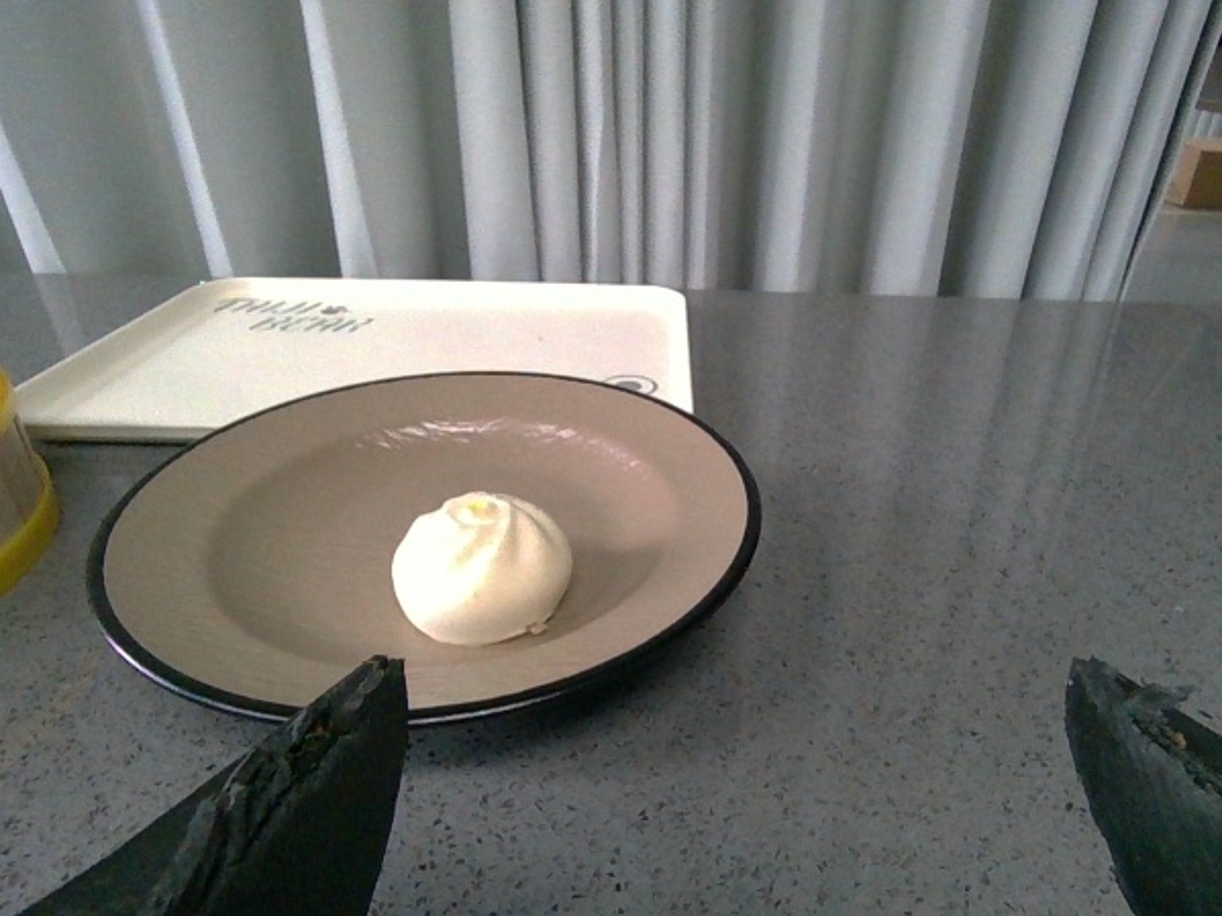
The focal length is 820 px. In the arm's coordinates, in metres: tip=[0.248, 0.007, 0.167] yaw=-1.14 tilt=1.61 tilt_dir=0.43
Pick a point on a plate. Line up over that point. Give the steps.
Plate: pixel (237, 572)
Going straight down, the gripper lands: below the image
Offset right in the image ≈ -0.153 m
Offset up in the image ≈ 0.157 m
Image right, in the arm's axes = (cos(yaw), sin(yaw)) = (cos(-1.14), sin(-1.14)) = (0.418, -0.909)
Image up, in the arm's axes = (-sin(yaw), cos(yaw)) = (0.909, 0.418)
Move = offset right · image right + offset up · image up = -0.153 · (0.418, -0.909) + 0.157 · (0.909, 0.418) = (0.079, 0.205) m
Target = tip + move = (0.248, 0.007) + (0.079, 0.205) = (0.327, 0.212) m
Length of the move = √(0.079² + 0.205²) = 0.220 m
Lined up to begin with (within 0.02 m)? 0.220 ≥ 0.02, so no
